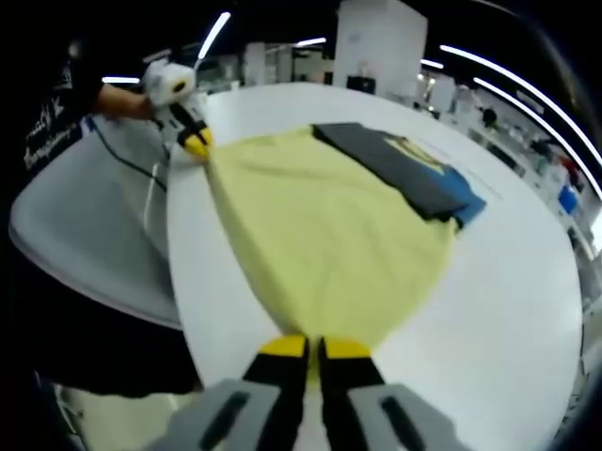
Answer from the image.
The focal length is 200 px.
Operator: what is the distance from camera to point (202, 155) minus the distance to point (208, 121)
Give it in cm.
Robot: -20.1 cm
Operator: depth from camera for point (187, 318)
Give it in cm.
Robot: 11.9 cm
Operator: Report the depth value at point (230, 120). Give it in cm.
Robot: 43.8 cm
